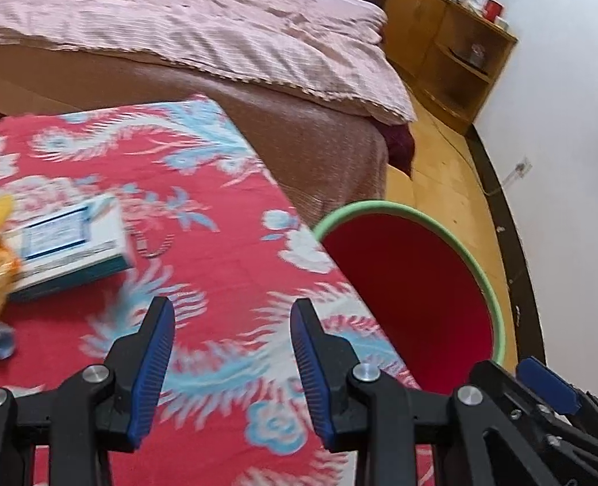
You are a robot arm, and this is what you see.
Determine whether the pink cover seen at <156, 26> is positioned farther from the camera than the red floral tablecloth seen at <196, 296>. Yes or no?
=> Yes
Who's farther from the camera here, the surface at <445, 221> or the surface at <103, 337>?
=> The surface at <445, 221>
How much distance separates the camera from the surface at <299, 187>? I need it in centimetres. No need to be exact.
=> 76 cm
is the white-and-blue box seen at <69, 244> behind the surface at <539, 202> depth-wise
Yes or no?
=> No
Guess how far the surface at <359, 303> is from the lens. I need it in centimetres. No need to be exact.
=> 27 cm
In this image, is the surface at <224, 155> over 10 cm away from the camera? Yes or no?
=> Yes
